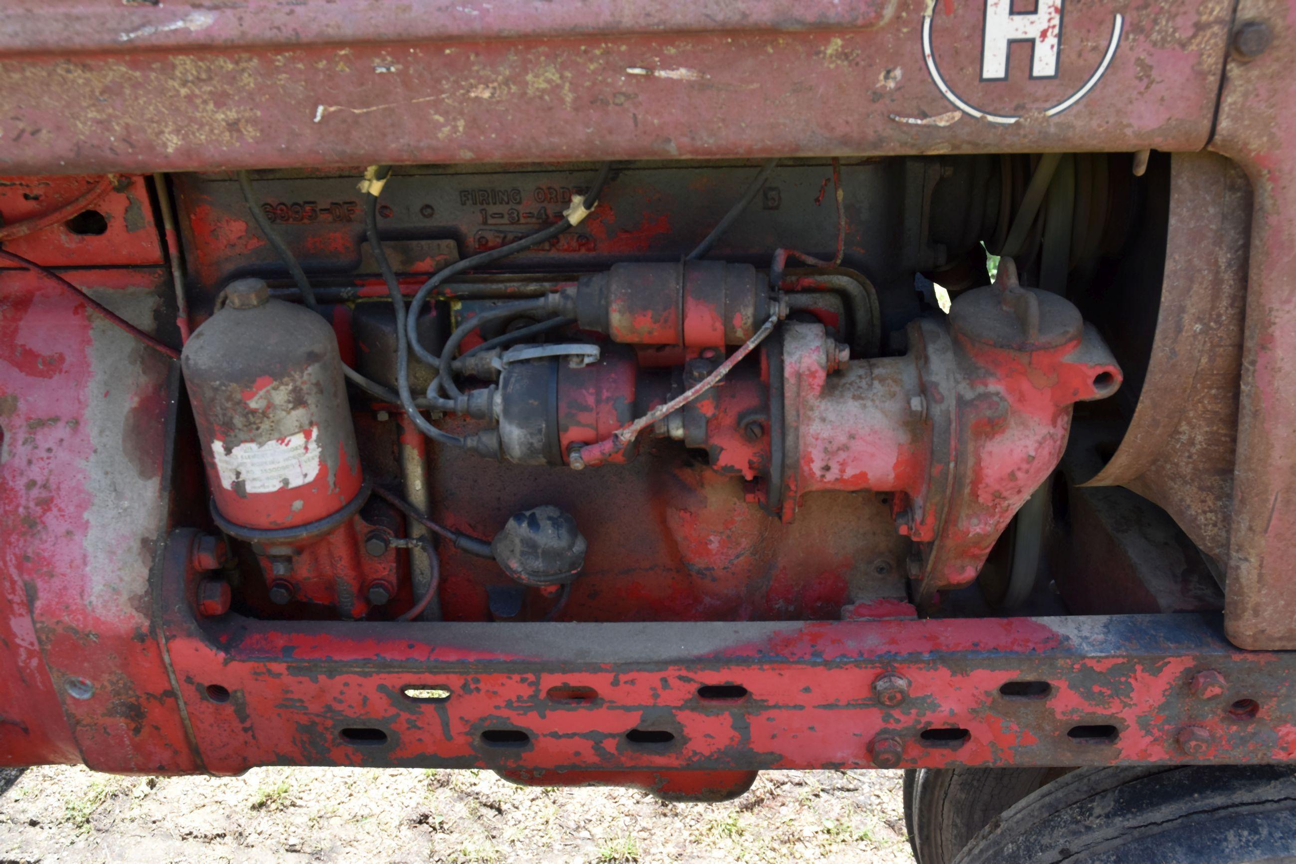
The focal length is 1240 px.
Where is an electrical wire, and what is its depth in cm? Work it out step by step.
Location: (401, 319)
Endpoints: (375, 169), (434, 440)
Size in pixels = sqrt((434 - 375)^2 + (440 - 169)^2) = 277 px
Physical size: about 17.9 cm
Distance = focal length * physical size / size in pixels = 1240 * 17.9 / 277 = 80.1 cm
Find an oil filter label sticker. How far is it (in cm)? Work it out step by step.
Location: (270, 462)
Endpoints: (217, 470), (319, 456)
Size in pixels = sqrt((319 - 217)^2 + (470 - 456)^2) = 103 px
Physical size: about 6.4 cm
Distance = focal length * physical size / size in pixels = 1240 * 6.4 / 103 = 77.0 cm
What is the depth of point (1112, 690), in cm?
76.0
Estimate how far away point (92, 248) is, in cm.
81.2
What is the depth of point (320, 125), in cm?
65.9
